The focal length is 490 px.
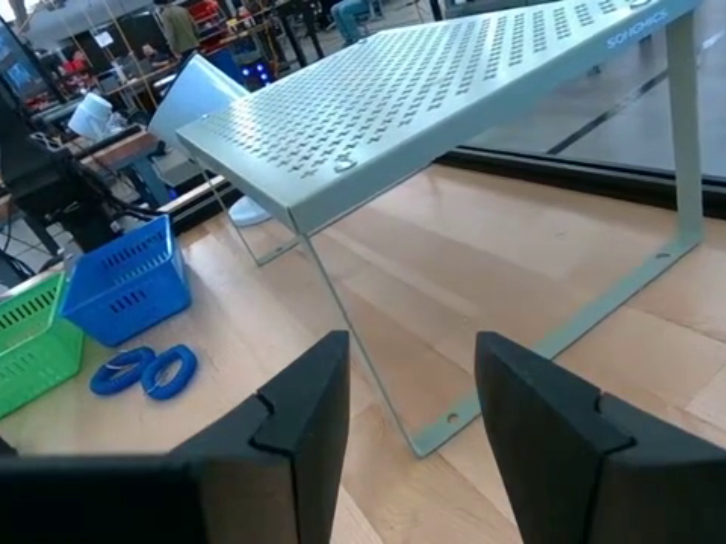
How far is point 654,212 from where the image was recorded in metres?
0.347

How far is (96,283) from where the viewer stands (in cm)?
55.1

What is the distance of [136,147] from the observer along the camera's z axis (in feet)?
5.679

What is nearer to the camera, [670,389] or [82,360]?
[670,389]

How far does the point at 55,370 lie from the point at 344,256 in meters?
0.282

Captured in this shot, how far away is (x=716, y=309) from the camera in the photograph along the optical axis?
0.260m

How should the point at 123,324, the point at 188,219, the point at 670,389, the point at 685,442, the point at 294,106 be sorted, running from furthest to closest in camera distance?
the point at 188,219 → the point at 123,324 → the point at 294,106 → the point at 670,389 → the point at 685,442

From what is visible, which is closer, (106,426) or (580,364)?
(580,364)

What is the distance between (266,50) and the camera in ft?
16.034

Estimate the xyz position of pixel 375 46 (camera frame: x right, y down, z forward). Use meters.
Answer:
(0.011, -0.196, 0.422)

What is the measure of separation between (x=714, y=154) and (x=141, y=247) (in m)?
2.057

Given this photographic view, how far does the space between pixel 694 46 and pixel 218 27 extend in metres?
5.226

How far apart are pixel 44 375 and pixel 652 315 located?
48.7 cm

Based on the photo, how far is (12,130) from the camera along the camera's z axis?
0.558m

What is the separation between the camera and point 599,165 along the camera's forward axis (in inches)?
15.75

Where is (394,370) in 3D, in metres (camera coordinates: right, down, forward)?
(0.020, 0.063, 0.314)

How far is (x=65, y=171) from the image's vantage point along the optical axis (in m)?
0.578

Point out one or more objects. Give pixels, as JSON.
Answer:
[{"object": "mesh stand", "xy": [451, 91]}]
